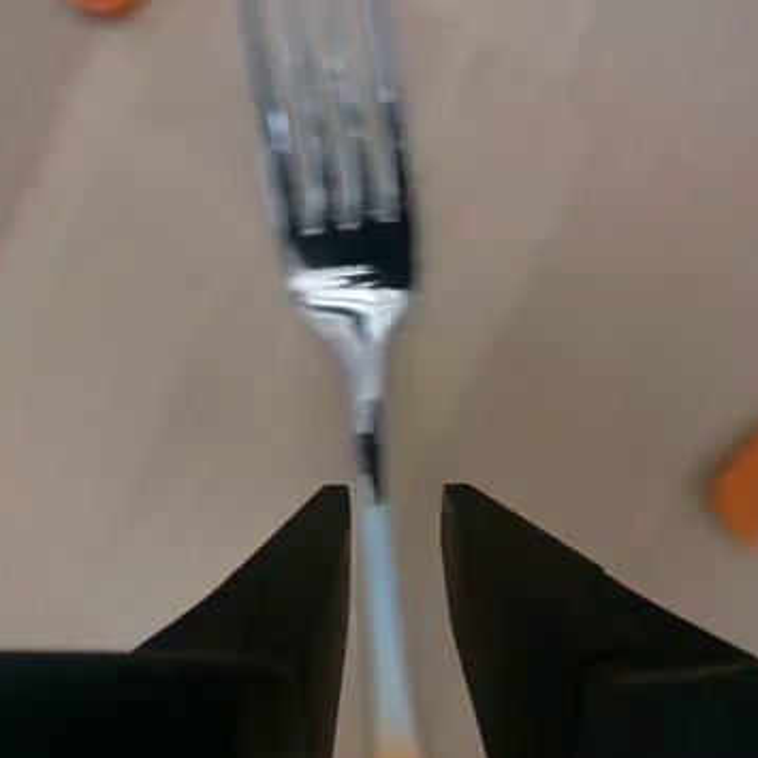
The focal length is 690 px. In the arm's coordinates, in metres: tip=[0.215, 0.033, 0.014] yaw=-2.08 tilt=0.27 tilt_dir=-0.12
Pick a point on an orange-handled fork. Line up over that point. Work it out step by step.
Orange-handled fork: pixel (342, 214)
Going straight down, the gripper lands at: (394, 467)
Offset right in the picture ≈ -0.010 m
Offset up in the picture ≈ 0.051 m
Picture right, in the arm's axes = (cos(yaw), sin(yaw)) = (cos(-2.08), sin(-2.08)) = (-0.487, -0.873)
Picture up, in the arm's axes = (-sin(yaw), cos(yaw)) = (0.873, -0.487)
Move = offset right * picture right + offset up * picture up = -0.010 * (-0.487, -0.873) + 0.051 * (0.873, -0.487) = (0.049, -0.016) m
Goal = tip + move = (0.215, 0.033) + (0.049, -0.016) = (0.264, 0.017) m
Distance to move = sqrt(0.049^2 + (-0.016)^2) = 0.052 m
Lined up to begin with (within 0.02 m)? 0.052 >= 0.02, so no
